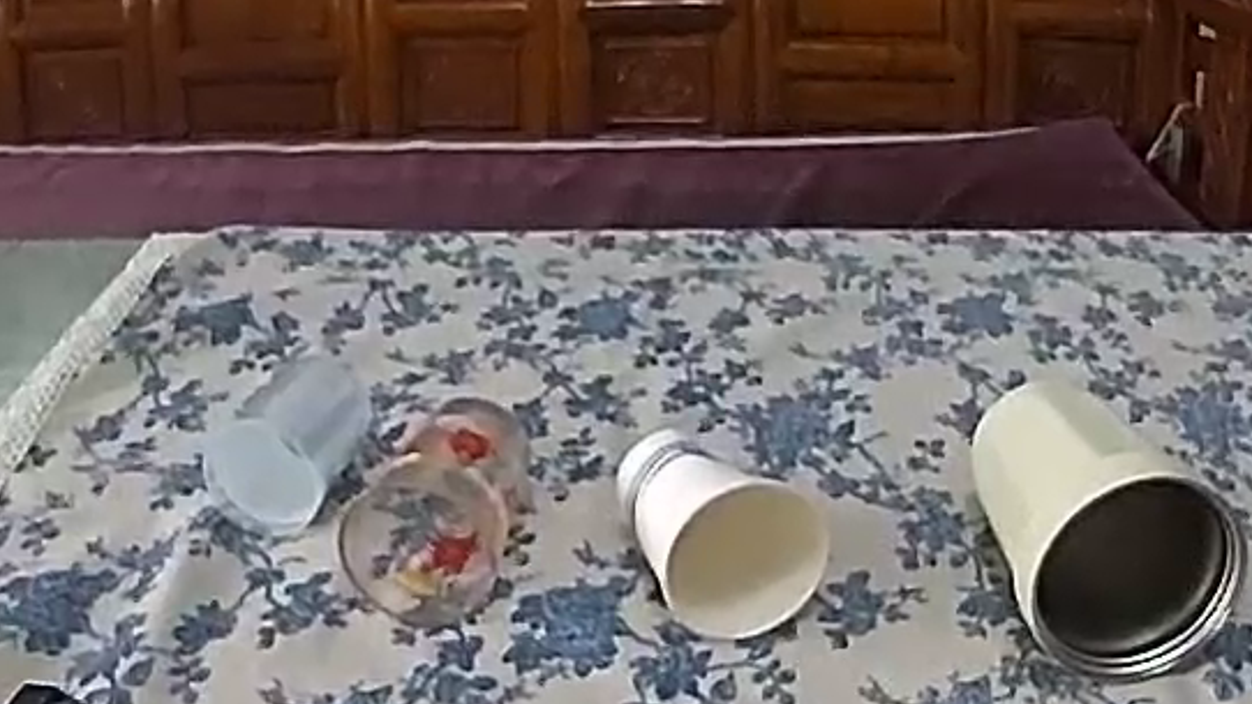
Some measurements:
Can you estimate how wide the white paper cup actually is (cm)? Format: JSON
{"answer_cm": 9.0}

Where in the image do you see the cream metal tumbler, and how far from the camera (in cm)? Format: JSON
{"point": [1096, 536], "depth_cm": 55.5}

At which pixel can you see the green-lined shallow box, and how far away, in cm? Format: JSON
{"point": null, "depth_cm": null}

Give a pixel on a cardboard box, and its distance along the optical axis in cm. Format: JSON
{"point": null, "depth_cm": null}

